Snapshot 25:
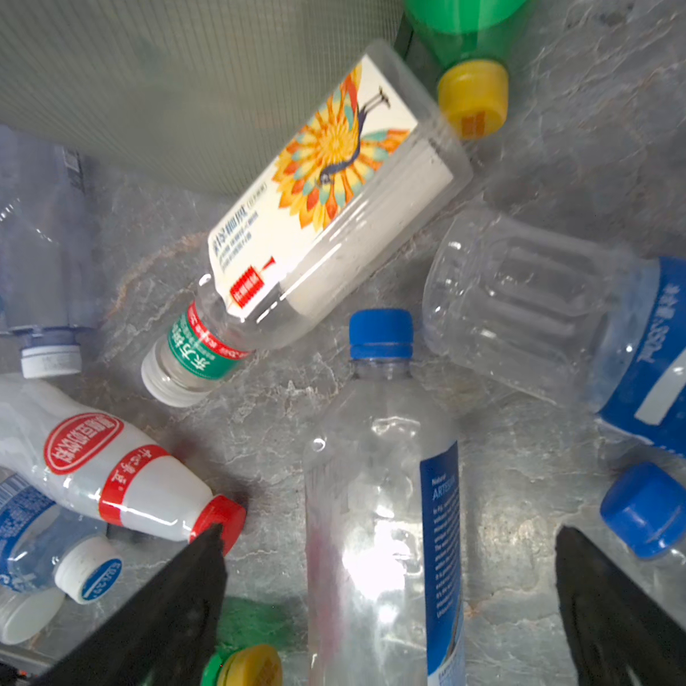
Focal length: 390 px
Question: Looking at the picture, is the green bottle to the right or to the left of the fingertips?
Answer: Right

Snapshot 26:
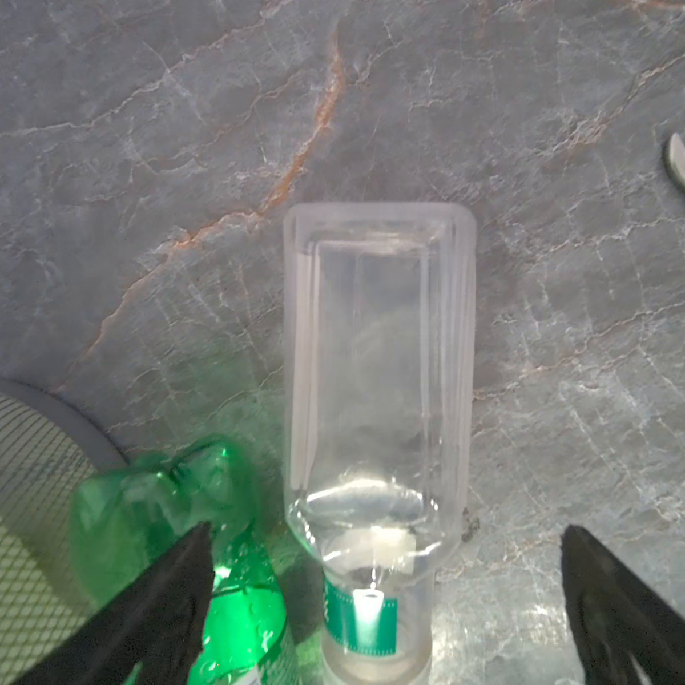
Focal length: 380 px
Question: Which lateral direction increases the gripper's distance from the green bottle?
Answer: Right

